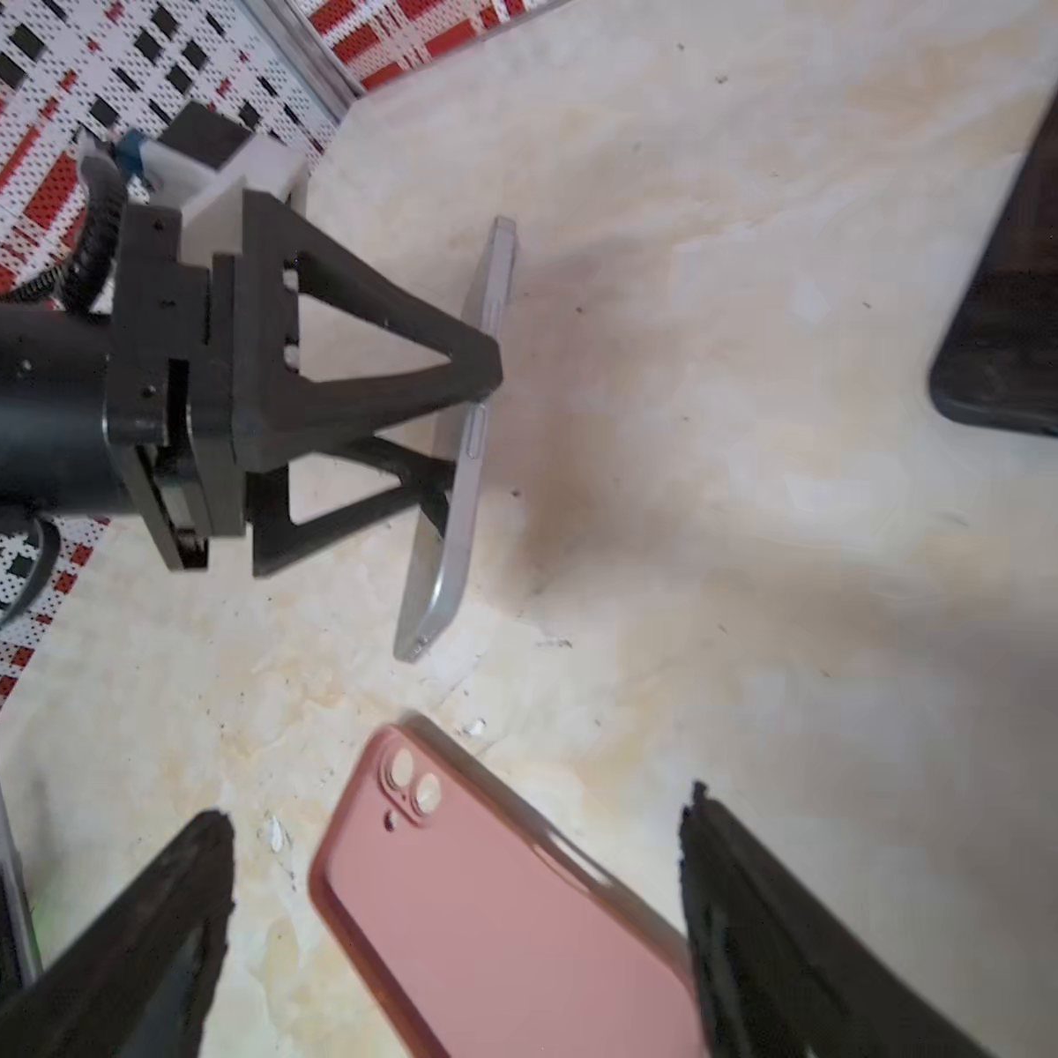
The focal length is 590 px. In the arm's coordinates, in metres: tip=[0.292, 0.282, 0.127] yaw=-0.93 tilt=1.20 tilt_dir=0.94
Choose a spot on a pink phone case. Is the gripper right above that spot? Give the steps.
Pink phone case: at (495, 957)
Where the gripper would land: (688, 907)
Error right in the picture ~ -0.066 m
Error up in the picture ~ -0.010 m
Picture right, in the arm's axes = (cos(yaw), sin(yaw)) = (cos(-0.93), sin(-0.93)) = (0.598, -0.802)
Picture up, in the arm's axes = (-sin(yaw), cos(yaw)) = (0.802, 0.598)
Move = error right * picture right + error up * picture up = -0.066 * (0.598, -0.802) + (-0.010) * (0.802, 0.598) = (-0.047, 0.047) m
New position = tip + move = (0.292, 0.282) + (-0.047, 0.047) = (0.245, 0.329) m
Length of the move = sqrt((-0.047)**2 + 0.047**2) = 0.066 m
Lined up (within 0.02 m)? 0.066 >= 0.02, so no
